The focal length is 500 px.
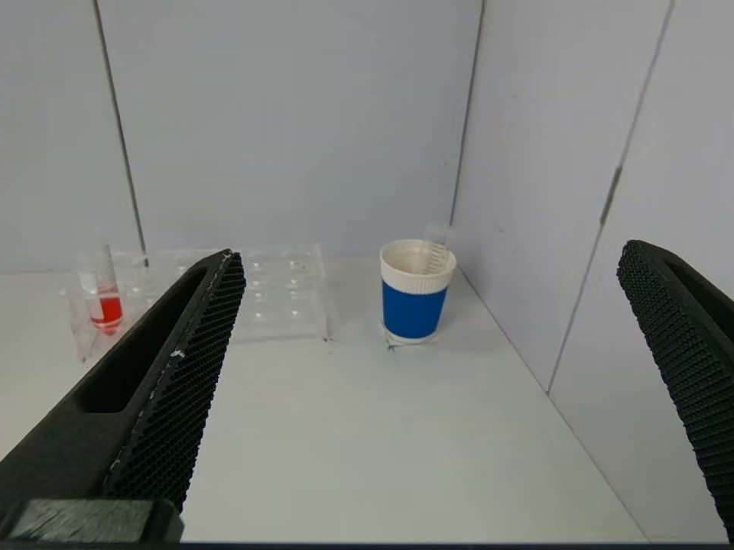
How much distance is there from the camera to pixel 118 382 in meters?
0.088

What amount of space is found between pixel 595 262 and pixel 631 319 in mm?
59

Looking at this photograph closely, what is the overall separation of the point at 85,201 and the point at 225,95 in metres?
0.203

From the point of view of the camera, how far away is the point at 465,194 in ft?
2.096

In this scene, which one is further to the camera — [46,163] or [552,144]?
[46,163]

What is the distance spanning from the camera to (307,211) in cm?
63.8

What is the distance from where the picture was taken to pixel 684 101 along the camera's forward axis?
300mm

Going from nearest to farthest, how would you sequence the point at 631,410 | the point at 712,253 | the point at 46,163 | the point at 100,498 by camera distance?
the point at 100,498
the point at 712,253
the point at 631,410
the point at 46,163

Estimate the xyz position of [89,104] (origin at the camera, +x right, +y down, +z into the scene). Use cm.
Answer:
(-28.6, -17.7, 53.0)

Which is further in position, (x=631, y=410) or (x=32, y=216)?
(x=32, y=216)

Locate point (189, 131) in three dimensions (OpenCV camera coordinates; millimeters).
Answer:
(-195, -159, 561)

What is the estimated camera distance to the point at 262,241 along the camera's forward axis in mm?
649

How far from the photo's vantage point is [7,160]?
0.546 metres

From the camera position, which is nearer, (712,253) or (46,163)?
(712,253)

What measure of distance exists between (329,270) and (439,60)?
0.284 metres

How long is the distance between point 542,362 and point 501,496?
150 mm

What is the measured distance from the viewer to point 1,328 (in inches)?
20.31

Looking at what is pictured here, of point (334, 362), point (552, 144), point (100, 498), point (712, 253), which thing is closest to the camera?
point (100, 498)

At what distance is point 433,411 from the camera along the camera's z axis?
0.443 m

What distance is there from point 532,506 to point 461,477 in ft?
0.184

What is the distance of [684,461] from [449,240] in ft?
1.421

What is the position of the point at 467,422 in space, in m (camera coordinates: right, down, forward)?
(0.089, 0.131, 0.434)

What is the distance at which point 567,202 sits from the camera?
1.390ft
